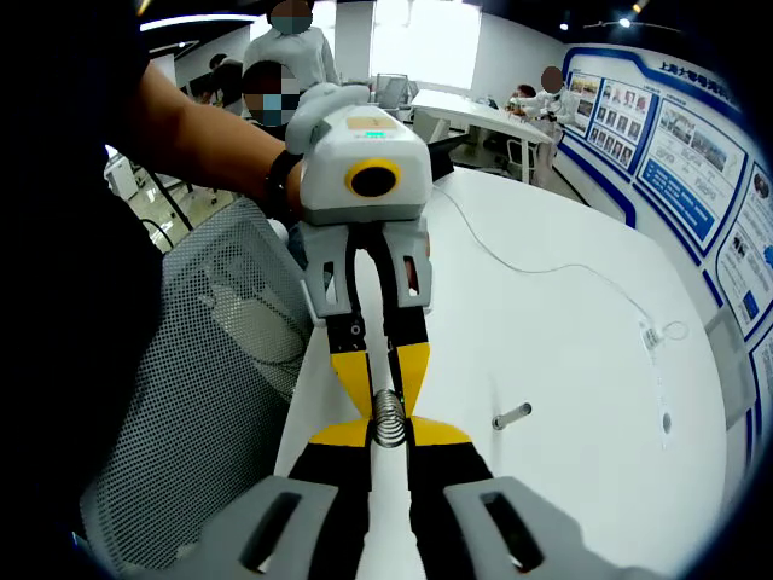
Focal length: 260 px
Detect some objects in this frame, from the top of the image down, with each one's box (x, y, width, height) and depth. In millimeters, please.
1. gray mesh chair: [374, 74, 34, 42]; 1969 mm
2. white table: [412, 89, 140, 95]; 1564 mm
3. gray mesh chair: [506, 139, 30, 45]; 1784 mm
4. metal cylinder: [492, 402, 41, 28]; 219 mm

